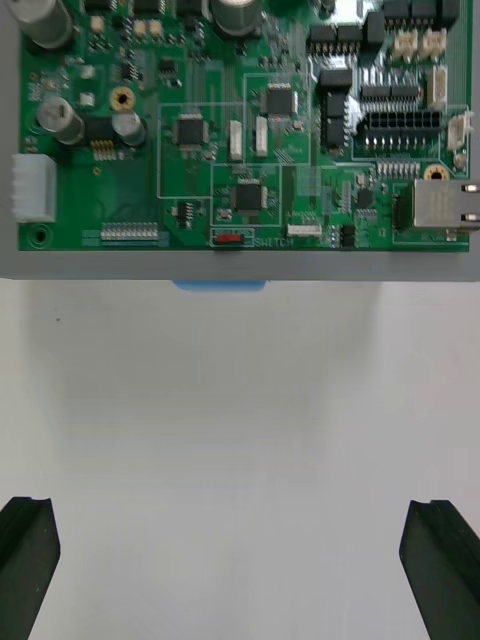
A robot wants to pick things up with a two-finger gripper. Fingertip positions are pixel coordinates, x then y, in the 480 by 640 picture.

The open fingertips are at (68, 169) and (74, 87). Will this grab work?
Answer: Yes

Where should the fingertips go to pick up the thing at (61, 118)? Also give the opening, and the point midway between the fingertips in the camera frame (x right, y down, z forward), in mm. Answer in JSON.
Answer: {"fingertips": [[30, 101], [161, 160]], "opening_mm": 55, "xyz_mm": [-52, -72, 147]}

